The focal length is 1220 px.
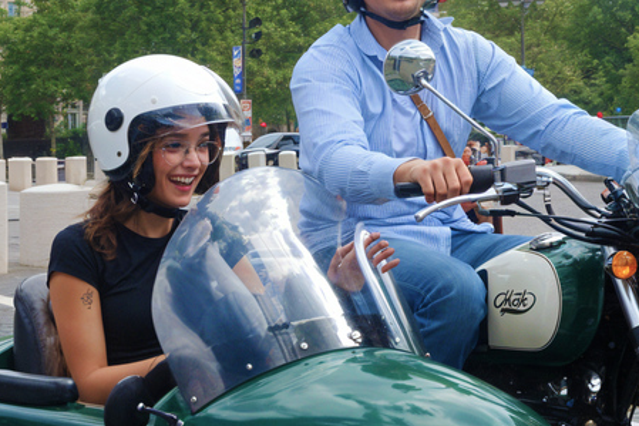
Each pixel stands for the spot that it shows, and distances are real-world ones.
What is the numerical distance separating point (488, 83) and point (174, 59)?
88 cm

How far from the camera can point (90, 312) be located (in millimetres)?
2864

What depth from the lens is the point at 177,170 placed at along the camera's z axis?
3.08 meters

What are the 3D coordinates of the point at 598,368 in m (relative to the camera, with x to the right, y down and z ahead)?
(0.60, 0.33, 2.63)

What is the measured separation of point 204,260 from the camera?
2.42m

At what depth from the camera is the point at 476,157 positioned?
86.6 feet

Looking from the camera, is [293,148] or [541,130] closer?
[541,130]

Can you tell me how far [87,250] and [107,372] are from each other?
0.35 metres

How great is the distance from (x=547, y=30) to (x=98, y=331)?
2763 inches

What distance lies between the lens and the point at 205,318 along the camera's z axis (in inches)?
93.2

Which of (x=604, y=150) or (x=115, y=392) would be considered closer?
(x=115, y=392)

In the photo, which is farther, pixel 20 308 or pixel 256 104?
pixel 256 104

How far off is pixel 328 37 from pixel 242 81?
110 feet

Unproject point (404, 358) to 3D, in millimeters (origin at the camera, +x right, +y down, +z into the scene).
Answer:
(160, 272, 2302)

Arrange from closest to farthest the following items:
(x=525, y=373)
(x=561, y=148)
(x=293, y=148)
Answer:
1. (x=525, y=373)
2. (x=561, y=148)
3. (x=293, y=148)

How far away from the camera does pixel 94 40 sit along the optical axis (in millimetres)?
51842

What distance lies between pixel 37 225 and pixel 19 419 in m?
9.21

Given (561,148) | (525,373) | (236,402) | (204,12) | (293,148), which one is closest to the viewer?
(236,402)

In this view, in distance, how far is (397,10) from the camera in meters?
3.30

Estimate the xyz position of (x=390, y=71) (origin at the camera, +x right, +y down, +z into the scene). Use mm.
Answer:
(144, -285, 2451)

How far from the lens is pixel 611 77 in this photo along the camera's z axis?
63.0 meters

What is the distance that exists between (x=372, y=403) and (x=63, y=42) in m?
59.5

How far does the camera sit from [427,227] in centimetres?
305
